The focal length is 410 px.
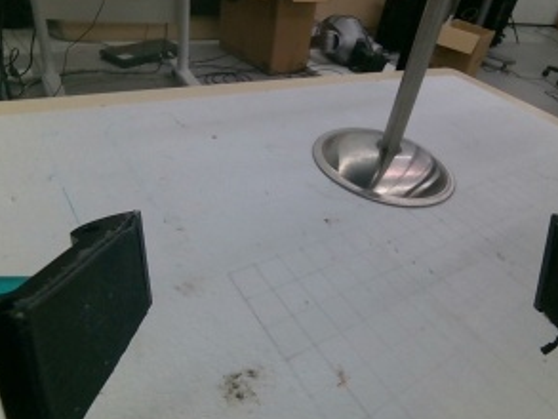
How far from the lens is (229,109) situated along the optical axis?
475 millimetres

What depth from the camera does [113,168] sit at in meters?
0.353

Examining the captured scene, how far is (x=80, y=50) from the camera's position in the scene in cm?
222.4

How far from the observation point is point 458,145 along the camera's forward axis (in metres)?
0.497

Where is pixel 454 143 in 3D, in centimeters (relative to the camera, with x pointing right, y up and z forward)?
(21.9, 8.2, 50.2)

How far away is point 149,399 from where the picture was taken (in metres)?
0.200

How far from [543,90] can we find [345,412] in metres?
3.801

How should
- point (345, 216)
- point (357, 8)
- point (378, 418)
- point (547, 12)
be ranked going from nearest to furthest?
point (378, 418) → point (345, 216) → point (357, 8) → point (547, 12)

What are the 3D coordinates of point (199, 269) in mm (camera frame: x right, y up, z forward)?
(-52, -39, 273)

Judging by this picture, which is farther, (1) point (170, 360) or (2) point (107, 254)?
(1) point (170, 360)

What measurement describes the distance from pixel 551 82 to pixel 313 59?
88.67 inches

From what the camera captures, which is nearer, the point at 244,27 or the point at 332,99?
the point at 332,99

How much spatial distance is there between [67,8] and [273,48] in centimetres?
102.7

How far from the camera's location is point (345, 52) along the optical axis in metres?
2.617

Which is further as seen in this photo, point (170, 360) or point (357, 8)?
point (357, 8)

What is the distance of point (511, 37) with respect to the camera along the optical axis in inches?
169.63

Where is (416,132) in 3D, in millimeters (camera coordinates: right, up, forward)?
(174, 98, 513)

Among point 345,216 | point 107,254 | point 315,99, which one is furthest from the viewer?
point 315,99

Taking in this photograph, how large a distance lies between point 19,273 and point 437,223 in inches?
12.27

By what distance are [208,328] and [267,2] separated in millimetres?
2302

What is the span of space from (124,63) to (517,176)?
6.894 ft

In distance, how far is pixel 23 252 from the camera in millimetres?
264

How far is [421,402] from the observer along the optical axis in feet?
0.712
